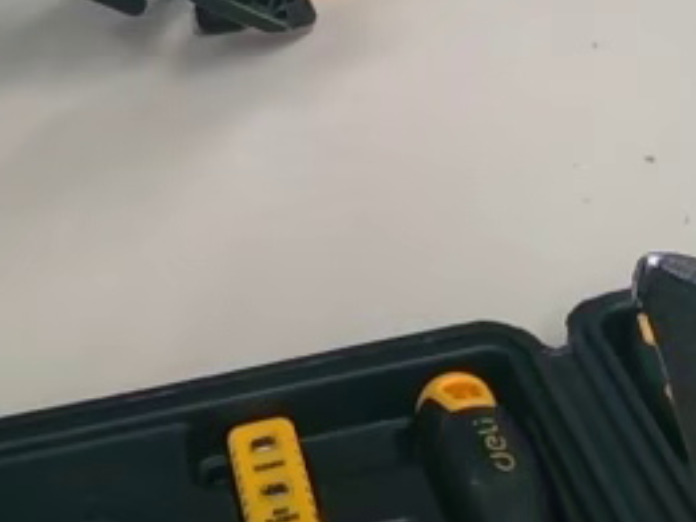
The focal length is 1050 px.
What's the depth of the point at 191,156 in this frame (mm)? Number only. 395
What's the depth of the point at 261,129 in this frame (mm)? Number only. 404
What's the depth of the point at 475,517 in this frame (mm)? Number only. 257
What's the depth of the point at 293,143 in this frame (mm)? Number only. 397
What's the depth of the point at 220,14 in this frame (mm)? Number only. 441
